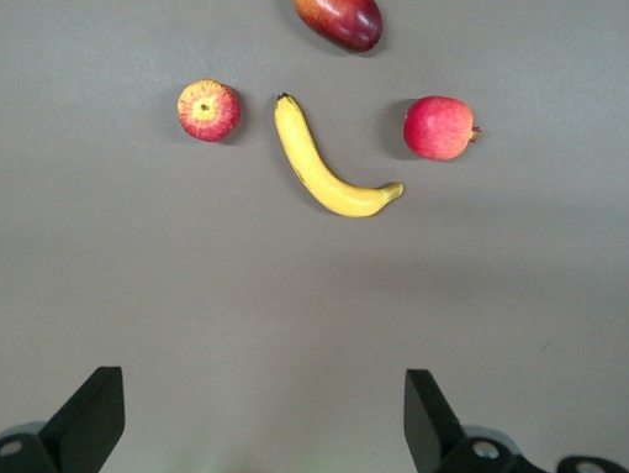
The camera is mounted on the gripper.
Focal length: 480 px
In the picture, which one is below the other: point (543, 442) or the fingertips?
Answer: In the picture, point (543, 442) is below the fingertips.
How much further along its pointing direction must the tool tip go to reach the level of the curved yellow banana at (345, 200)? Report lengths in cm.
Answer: Still 42.6 cm.
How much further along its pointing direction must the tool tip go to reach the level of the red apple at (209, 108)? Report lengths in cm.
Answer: Still 39.4 cm.
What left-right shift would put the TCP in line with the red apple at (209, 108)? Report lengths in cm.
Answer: 8.7 cm left or so.
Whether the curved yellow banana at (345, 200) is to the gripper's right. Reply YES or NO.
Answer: YES
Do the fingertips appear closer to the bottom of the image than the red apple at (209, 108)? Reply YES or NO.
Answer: YES.
